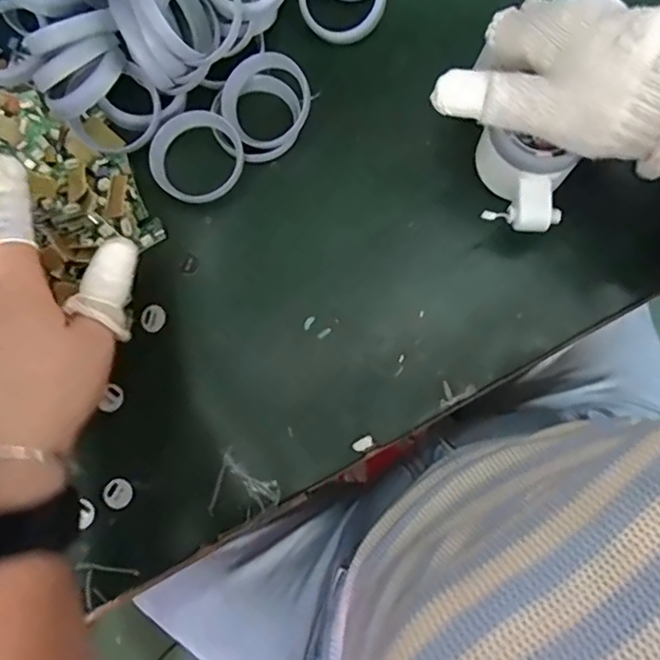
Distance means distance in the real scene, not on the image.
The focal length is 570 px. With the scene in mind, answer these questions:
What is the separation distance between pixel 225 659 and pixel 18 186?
0.408 metres

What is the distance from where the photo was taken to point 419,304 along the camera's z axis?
14.07 inches

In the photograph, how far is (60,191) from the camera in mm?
377

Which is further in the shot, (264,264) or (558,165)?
(264,264)

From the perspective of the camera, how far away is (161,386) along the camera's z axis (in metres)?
0.356

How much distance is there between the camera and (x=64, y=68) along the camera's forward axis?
1.177ft

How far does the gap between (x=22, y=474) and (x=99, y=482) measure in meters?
0.098

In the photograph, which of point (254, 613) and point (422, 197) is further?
point (254, 613)

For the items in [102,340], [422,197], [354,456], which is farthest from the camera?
[422,197]

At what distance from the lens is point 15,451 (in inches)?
10.04

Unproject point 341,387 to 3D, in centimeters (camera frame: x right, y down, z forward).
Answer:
(0.7, 3.5, 34.9)

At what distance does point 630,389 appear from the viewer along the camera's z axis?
0.482 metres

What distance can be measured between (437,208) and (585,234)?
93mm

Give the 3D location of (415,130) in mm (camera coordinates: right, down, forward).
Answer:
(58, -135, 384)

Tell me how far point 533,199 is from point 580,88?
68 millimetres

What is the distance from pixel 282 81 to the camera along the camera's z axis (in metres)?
0.381

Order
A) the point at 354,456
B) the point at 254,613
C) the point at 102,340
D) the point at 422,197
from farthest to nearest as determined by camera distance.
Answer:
the point at 254,613
the point at 422,197
the point at 354,456
the point at 102,340

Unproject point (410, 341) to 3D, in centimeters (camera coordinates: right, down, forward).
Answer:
(5.0, 0.7, 35.0)

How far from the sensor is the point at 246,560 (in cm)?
48.3

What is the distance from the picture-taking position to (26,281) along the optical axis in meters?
0.295

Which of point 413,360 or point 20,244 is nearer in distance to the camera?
point 20,244

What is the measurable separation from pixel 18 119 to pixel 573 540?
406 mm

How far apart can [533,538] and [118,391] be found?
0.834 feet
